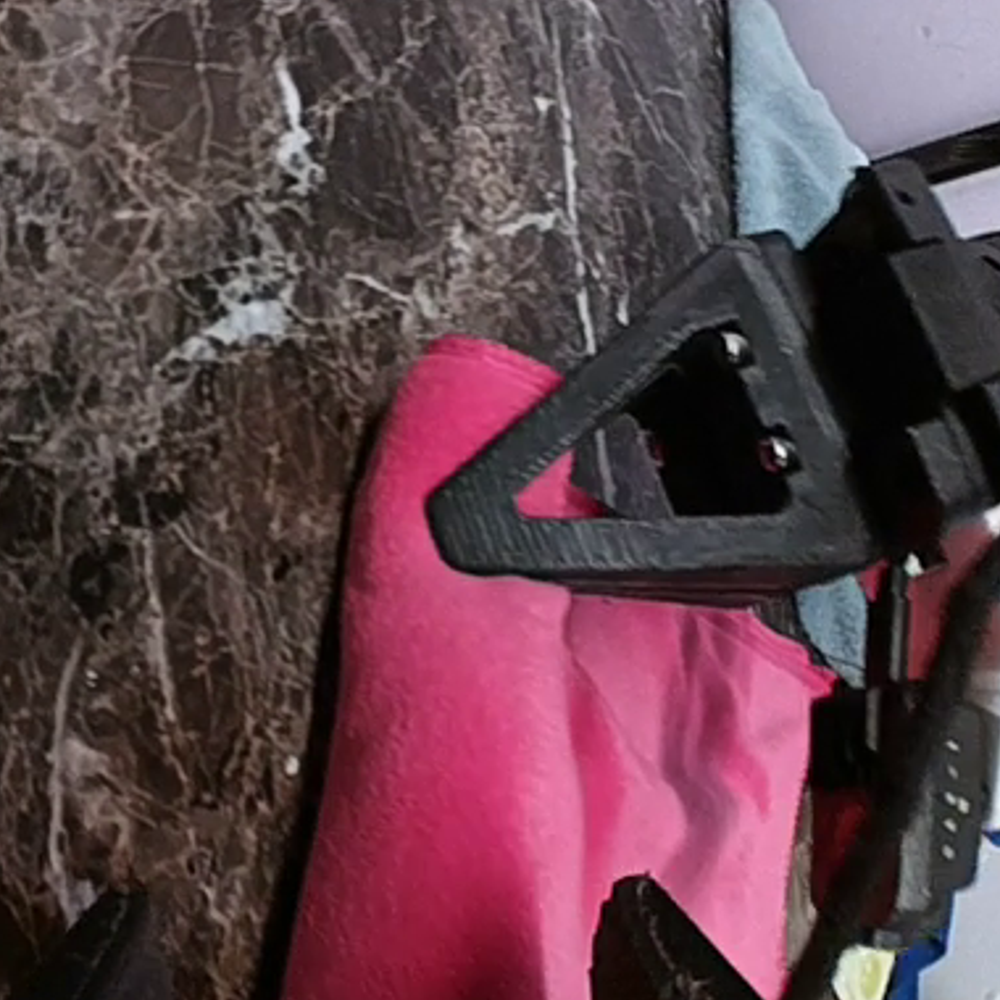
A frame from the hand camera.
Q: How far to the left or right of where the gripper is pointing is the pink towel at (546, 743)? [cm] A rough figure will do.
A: 3 centimetres right
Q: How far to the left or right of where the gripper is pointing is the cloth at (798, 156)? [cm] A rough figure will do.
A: 20 centimetres right
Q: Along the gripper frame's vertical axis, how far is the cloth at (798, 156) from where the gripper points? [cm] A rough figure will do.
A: 6 centimetres up
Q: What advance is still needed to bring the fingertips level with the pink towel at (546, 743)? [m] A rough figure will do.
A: 0.05 metres
